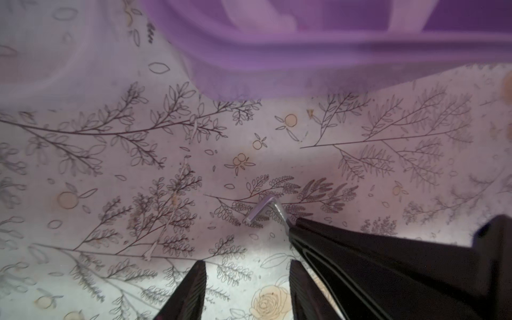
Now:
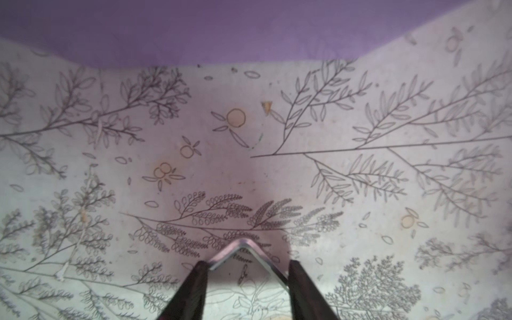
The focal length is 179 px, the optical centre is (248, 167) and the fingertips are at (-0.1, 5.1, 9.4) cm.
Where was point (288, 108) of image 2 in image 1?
[323, 114]
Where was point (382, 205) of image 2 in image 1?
[381, 179]
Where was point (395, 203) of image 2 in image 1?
[388, 178]
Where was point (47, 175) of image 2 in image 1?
[149, 166]
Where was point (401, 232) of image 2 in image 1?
[393, 198]
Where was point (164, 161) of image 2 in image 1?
[241, 152]
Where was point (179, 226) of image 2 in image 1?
[249, 203]
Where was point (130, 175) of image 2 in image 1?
[215, 164]
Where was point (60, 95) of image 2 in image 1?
[168, 103]
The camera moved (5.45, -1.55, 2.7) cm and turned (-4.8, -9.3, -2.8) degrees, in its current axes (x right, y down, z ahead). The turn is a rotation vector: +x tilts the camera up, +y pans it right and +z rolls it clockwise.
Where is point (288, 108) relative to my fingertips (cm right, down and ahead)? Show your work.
Same point in image 1: (323, 114)
Lens distortion: small
Without the rotation = (323, 114) rotated by (4.8, 9.3, 2.8) degrees = (366, 97)
Parallax in x = 366 − 288 = 78 px
Pixels from centre = 366 − 248 = 118 px
Depth = (focal length × move right − pixels from centre × move ahead) / parallax = (179 × 5.45 − 118 × 2.7) / 78 = (975.55 − 318.6) / 78 = 656.95 / 78 = 8.4 cm
Right of the camera ≈ 1.9 cm
Down from the camera ≈ -2.6 cm
Offset = (right, down, depth) − fingertips = (1.9, -2.6, 8.4) − (-0.1, 5.1, 9.4) = (2.0, -7.7, -1.0) cm
Is that point where the fingertips would close? no
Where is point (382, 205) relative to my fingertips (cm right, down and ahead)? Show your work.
Same point in image 1: (381, 179)
Lens distortion: small
Without the rotation = (381, 179) rotated by (4.8, 9.3, 2.8) degrees = (432, 173)
Parallax in x = 432 − 382 = 50 px
Pixels from centre = 432 − 248 = 184 px
Depth = (focal length × move right − pixels from centre × move ahead) / parallax = (179 × 5.45 − 184 × 2.7) / 50 = (975.55 − 496.8) / 50 = 478.75 / 50 = 9.6 cm
Right of the camera = (x − centre x) × depth / focal length = (382 − 248) × 9.6 / 179 = 7.2 cm
Down from the camera = (y − centre y) × depth / focal length = (205 − 167) × 9.6 / 179 = 2.0 cm
Offset = (right, down, depth) − fingertips = (7.2, 2.0, 9.6) − (-0.1, 5.1, 9.4) = (7.3, -3.1, 0.2) cm
Is that point where the fingertips would close? no
